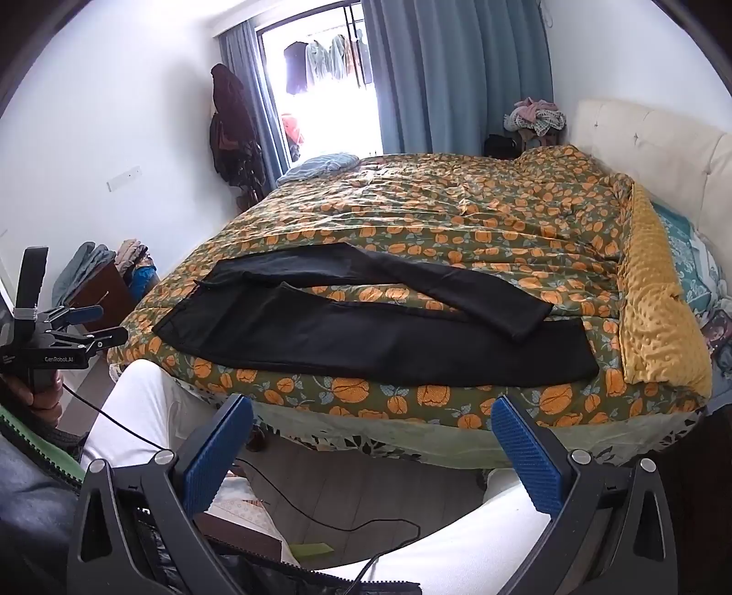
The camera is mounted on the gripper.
Depth check: which is nearer the camera, the spot at pixel (328,444) or the spot at pixel (432,101)? Answer in a sentence. The closer one is the spot at pixel (328,444).
What's the spatial distance between the spot at pixel (328,444) and the spot at pixel (131,277)? Report lengths in m. A rough figure will do. Answer in a sentence. My estimate is 1.8 meters.
Estimate depth: the spot at pixel (217,152). Report lengths in m. A rough figure will do. Tell me briefly. Depth: 2.1 meters.
The spot at pixel (432,101) and the spot at pixel (217,152): distance? Report lengths in m. A rough figure will do. Tell me briefly. About 2.1 meters.
0.3 meters — is the spot at pixel (286,505) closer than that to the camera? True or false? false
